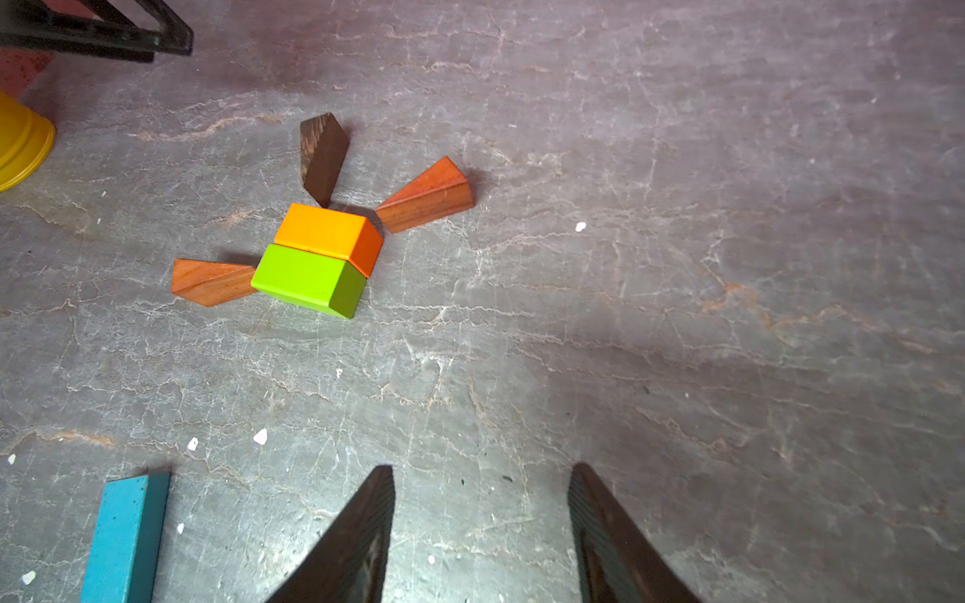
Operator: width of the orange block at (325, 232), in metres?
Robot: Maybe 0.030 metres.
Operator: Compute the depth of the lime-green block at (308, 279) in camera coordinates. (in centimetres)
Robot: 21.3 centimetres from the camera.
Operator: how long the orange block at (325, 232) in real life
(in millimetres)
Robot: Roughly 65 millimetres.
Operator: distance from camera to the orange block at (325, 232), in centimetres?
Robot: I'd estimate 22.2 centimetres.
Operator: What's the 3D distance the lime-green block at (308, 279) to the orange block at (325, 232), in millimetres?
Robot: 31 millimetres
